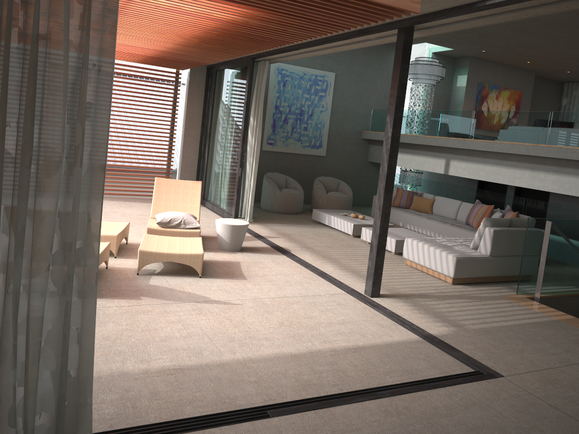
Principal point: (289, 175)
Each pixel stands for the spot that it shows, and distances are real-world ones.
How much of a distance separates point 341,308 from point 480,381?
1615 millimetres

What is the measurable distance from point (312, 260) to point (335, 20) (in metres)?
3.41

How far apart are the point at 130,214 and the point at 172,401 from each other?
6048 millimetres

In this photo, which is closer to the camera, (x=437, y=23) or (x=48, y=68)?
(x=48, y=68)

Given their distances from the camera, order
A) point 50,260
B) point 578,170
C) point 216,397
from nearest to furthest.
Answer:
point 50,260 < point 216,397 < point 578,170

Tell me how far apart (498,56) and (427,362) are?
11050 mm

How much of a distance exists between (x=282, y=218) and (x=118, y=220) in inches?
125

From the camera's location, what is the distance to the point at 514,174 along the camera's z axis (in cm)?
904

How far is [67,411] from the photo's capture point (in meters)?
2.38

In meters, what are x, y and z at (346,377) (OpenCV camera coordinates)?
(0.41, 1.46, 3.61)

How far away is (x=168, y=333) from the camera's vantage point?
401cm

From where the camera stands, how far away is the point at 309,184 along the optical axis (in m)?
12.3

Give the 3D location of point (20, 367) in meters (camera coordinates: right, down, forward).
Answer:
(-1.23, 0.88, 2.28)

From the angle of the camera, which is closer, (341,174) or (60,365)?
(60,365)

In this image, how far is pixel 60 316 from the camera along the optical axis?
2241 millimetres

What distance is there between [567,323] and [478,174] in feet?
15.6

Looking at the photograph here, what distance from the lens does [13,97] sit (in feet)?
7.04

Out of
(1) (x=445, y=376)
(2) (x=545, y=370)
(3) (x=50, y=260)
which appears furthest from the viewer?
(2) (x=545, y=370)

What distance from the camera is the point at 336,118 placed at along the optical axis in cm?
1245

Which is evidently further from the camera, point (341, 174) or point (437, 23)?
point (341, 174)

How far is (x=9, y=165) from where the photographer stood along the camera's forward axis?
217cm

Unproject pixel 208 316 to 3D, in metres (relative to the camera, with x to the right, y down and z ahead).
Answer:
(-0.73, 1.26, 4.47)

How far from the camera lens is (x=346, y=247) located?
25.8 feet
